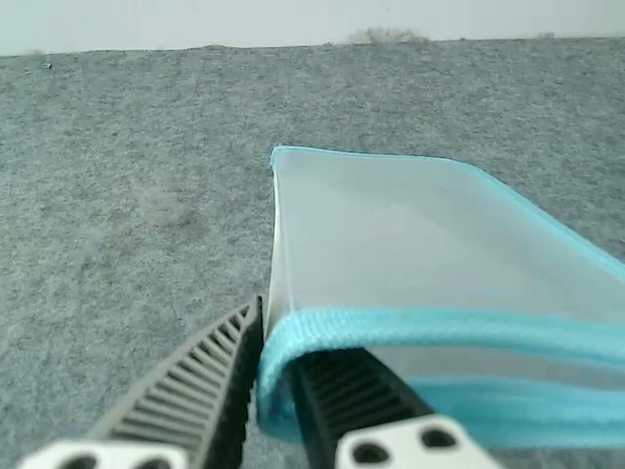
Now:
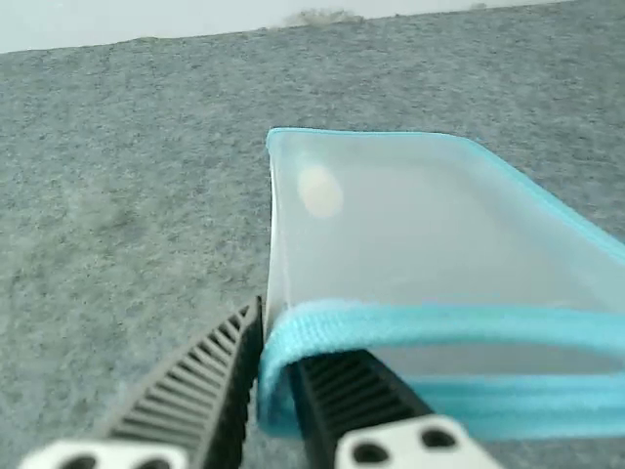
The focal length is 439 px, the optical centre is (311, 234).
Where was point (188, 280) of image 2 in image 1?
[246, 284]
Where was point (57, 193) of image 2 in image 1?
[126, 188]
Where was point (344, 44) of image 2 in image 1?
[407, 64]
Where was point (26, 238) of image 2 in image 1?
[97, 229]
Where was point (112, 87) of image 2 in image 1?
[182, 91]
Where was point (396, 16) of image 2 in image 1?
[462, 39]
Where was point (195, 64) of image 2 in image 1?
[261, 75]
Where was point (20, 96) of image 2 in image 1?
[96, 92]
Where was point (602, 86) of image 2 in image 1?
out of view
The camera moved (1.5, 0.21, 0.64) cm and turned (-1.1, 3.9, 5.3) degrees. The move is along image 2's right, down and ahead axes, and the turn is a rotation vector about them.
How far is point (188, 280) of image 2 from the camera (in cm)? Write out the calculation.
Same point in image 1: (246, 284)
Lens distortion: small
Without the rotation = (246, 284) rotated by (1.1, -3.9, -5.3) degrees = (220, 283)
Disparity in x = 220 - 188 = 32 px
Pixels from centre = 220 - 311 = -91 px
Depth = (focal length * move right - pixels from centre * move ahead) / disparity = (439 * 1.5 - (-91) * 0.64) / 32 = (658.5 - (-58.24)) / 32 = 716.74 / 32 = 22.4 cm
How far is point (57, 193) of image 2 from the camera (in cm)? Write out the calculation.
Same point in image 1: (126, 188)
Lens distortion: small
Without the rotation = (126, 188) rotated by (1.1, -3.9, -5.3) degrees = (85, 197)
Disparity in x = 85 - 57 = 28 px
Pixels from centre = 85 - 311 = -226 px
Depth = (focal length * move right - pixels from centre * move ahead) / disparity = (439 * 1.5 - (-226) * 0.64) / 28 = (658.5 - (-144.64)) / 28 = 803.14 / 28 = 28.7 cm
